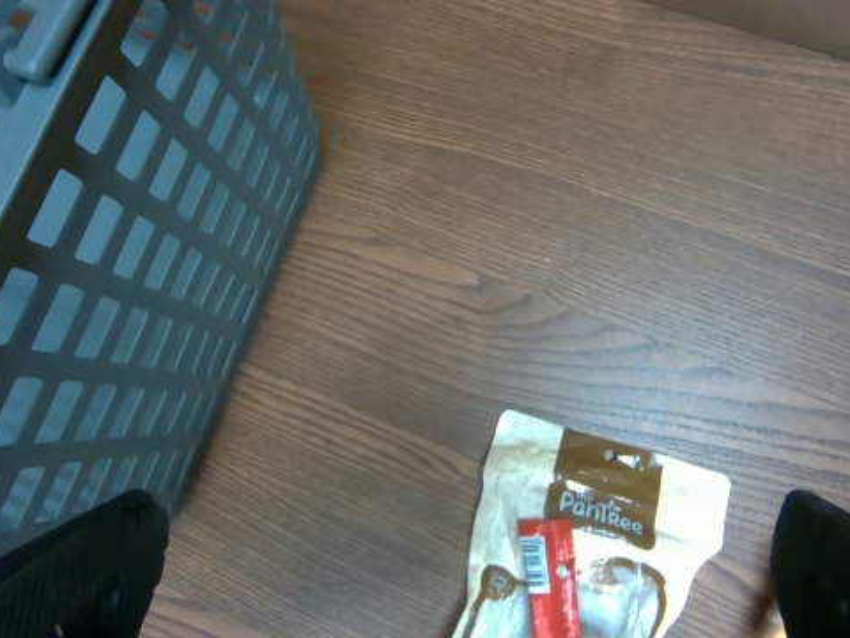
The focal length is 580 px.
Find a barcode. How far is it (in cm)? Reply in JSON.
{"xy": [533, 548], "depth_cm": 35.6}
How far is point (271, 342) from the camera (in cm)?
42.2
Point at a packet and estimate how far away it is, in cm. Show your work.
Pixel: (640, 502)
Edge pixels: (476, 523), (700, 564)
Size in pixels = sqrt((700 - 476)^2 + (564 - 523)^2) = 228 px
True size: about 14.5 cm
Depth = focal length * true size / size in pixels = 580 * 14.5 / 228 = 36.9 cm
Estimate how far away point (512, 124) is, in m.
0.440
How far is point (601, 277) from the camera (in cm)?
41.3
